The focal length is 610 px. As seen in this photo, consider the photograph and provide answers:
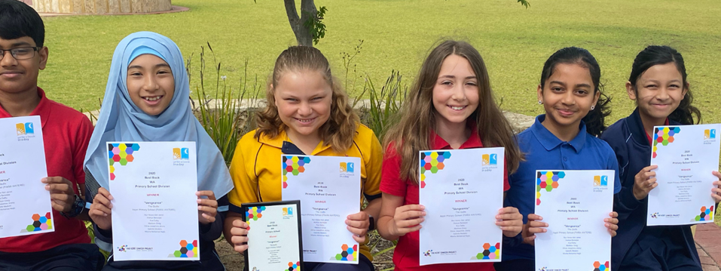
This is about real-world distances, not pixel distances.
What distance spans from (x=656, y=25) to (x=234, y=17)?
33.5ft

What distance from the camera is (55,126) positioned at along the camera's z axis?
7.74 ft

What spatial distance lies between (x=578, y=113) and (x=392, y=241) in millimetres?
1249

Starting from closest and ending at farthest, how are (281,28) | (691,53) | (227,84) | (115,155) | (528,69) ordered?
1. (115,155)
2. (227,84)
3. (528,69)
4. (691,53)
5. (281,28)

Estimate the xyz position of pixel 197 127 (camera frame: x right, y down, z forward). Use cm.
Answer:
(-64, -3, 238)

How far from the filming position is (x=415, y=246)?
238cm

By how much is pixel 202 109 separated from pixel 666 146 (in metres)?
2.43

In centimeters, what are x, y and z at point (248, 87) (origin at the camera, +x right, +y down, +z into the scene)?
(-129, -55, 700)

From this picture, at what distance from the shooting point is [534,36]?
40.6ft

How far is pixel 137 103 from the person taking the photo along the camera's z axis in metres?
2.28

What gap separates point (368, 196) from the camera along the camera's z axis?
253cm

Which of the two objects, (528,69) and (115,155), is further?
(528,69)

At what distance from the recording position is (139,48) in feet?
7.32

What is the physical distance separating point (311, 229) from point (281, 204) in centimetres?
17

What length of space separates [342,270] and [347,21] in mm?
12907

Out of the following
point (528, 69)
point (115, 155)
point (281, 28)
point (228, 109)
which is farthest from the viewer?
point (281, 28)

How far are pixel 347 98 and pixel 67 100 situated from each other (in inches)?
193

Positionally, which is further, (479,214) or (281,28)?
(281,28)

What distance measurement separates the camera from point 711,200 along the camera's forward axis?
2.54 meters

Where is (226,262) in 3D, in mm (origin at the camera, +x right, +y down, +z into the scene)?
(-638, 601, 2911)

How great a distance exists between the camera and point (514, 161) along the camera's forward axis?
2.44 meters

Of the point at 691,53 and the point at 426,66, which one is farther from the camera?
the point at 691,53

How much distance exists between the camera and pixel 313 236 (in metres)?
2.26
